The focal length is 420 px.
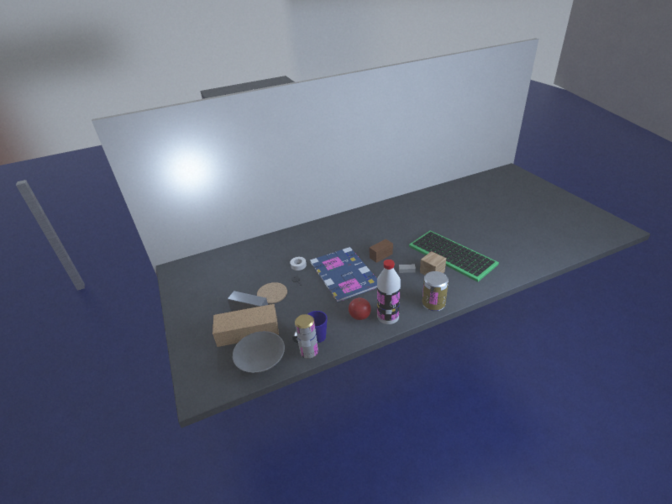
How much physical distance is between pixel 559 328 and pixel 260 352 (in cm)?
173.3

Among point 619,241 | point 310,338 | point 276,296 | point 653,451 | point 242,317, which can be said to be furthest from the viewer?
point 653,451

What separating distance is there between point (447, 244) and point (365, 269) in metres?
0.34

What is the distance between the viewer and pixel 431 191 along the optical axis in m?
1.94

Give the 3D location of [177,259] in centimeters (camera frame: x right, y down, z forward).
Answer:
(-62.2, 3.1, 163.5)

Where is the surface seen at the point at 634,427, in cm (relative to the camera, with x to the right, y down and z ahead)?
(126.5, 74.6, 176.5)

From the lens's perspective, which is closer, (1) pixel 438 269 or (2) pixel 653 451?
(1) pixel 438 269

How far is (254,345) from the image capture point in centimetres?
124.4

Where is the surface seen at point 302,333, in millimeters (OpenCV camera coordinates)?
(-91, 224, 1138)

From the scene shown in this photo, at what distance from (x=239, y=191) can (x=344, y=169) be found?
443mm

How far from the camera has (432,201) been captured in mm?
1868

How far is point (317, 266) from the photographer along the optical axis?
1.53 meters

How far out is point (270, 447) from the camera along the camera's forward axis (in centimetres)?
180.0

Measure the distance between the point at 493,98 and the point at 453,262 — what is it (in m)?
0.85

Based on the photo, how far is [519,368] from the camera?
2040 mm

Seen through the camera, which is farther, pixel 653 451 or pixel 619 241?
pixel 653 451

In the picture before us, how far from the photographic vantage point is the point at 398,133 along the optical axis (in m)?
1.75

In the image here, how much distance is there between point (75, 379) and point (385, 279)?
1.87m

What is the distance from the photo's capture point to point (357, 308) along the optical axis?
127.5cm

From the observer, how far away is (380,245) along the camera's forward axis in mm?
1540

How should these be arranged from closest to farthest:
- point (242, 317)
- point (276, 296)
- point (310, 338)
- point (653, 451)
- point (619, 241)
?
1. point (310, 338)
2. point (242, 317)
3. point (276, 296)
4. point (619, 241)
5. point (653, 451)

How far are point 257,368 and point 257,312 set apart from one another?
0.18 metres
